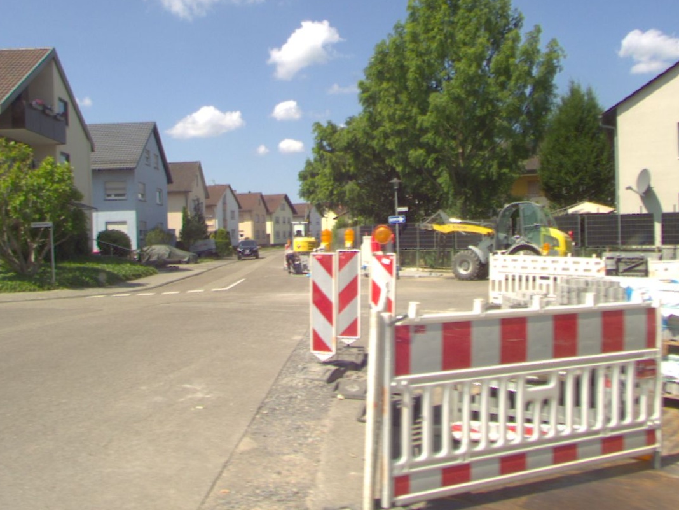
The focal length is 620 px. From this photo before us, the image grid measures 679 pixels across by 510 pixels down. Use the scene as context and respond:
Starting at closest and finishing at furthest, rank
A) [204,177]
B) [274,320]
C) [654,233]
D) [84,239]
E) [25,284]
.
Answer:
[274,320] < [25,284] < [654,233] < [84,239] < [204,177]

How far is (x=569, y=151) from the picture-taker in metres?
37.7

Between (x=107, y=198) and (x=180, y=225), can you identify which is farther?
(x=180, y=225)

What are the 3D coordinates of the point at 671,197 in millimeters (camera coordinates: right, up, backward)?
(13336, 2275, -26244)

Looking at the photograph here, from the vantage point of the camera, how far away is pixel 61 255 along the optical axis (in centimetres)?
2634

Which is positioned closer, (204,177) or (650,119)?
(650,119)

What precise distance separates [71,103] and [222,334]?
27492 mm

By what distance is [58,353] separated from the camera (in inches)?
298

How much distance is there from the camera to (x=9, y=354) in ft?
24.5

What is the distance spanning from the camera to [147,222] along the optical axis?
156 feet

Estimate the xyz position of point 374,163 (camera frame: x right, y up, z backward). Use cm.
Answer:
(186, 483, -3436)

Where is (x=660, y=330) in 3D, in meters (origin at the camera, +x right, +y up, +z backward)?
(2.14, -0.48, -4.37)

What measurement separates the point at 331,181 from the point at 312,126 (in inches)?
123

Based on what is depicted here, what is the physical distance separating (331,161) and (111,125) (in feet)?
82.6

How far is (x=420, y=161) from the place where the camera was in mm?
28300

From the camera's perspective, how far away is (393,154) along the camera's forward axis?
30165 mm

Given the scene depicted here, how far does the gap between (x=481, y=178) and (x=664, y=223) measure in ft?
27.8

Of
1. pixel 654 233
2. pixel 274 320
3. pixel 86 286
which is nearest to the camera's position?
pixel 274 320

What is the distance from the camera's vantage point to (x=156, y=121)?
49.4m

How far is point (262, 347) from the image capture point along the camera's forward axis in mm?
8384

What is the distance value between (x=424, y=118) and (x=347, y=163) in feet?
19.3

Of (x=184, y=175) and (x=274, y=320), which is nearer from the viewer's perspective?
(x=274, y=320)

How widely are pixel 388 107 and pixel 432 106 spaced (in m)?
2.33
